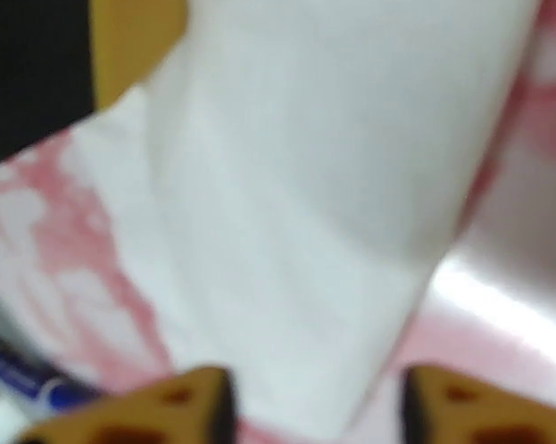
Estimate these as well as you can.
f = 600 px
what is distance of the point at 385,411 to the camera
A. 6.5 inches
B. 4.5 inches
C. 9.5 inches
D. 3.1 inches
A
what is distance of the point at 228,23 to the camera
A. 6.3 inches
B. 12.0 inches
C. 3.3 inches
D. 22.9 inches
A
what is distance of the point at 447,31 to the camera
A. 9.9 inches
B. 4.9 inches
B
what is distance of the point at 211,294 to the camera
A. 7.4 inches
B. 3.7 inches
A
